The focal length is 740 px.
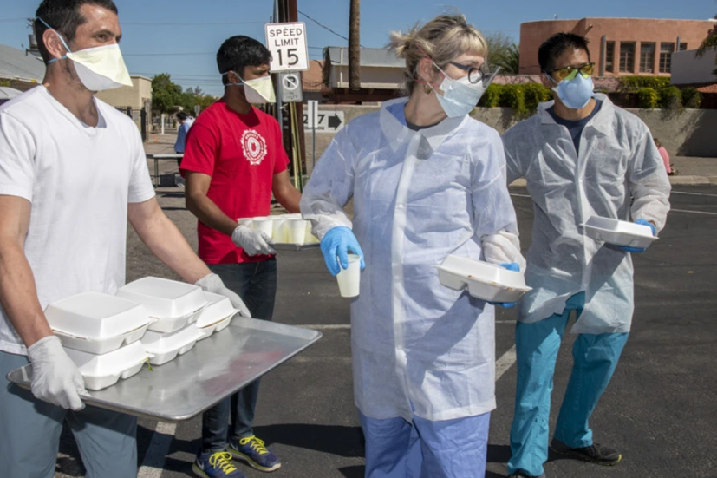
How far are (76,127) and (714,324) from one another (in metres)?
6.11

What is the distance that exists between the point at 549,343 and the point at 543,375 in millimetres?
154

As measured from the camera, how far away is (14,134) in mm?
2121

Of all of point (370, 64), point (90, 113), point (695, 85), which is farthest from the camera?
point (370, 64)

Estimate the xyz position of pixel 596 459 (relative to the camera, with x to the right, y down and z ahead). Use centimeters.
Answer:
(126, 117, 397)

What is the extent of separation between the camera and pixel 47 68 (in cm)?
238

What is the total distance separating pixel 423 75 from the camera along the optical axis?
2.56m

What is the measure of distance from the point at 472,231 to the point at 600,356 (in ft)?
5.29

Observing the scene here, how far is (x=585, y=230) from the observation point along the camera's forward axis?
3.63 metres

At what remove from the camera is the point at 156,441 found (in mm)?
4199

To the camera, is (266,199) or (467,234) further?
(266,199)

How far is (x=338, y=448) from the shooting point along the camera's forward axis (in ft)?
13.6

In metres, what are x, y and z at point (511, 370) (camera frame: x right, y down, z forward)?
(1.11, 0.96, 5.42)

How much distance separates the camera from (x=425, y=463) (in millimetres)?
2605

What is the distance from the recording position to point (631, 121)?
374 cm

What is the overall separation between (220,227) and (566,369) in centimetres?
314

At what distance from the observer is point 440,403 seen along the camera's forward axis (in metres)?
2.49

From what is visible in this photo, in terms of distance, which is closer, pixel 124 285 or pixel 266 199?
pixel 124 285

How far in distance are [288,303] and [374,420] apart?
483cm

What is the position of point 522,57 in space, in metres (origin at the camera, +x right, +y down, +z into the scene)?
(10.45, -11.57, 47.17)

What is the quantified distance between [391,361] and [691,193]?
1876 cm

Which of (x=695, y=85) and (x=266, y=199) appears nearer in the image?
(x=266, y=199)

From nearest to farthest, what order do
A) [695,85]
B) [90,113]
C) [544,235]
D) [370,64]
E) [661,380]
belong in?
1. [90,113]
2. [544,235]
3. [661,380]
4. [695,85]
5. [370,64]
